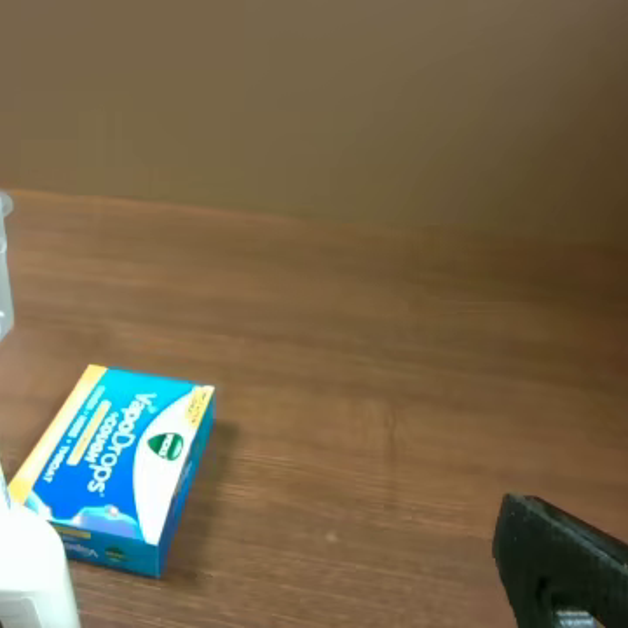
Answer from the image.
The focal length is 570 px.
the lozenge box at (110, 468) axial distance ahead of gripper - 15.3cm
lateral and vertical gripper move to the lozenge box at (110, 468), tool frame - 6.5cm to the left and 11.7cm down
